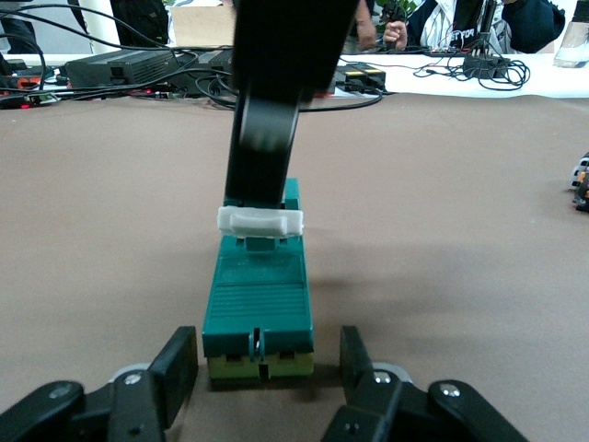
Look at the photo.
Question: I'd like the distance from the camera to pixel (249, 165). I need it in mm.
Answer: 153 mm

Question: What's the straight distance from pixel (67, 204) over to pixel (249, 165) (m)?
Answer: 0.213 m

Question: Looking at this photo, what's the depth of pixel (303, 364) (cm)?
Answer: 14.6 cm

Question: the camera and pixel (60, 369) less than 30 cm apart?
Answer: yes

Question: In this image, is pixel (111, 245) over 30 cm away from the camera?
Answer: no

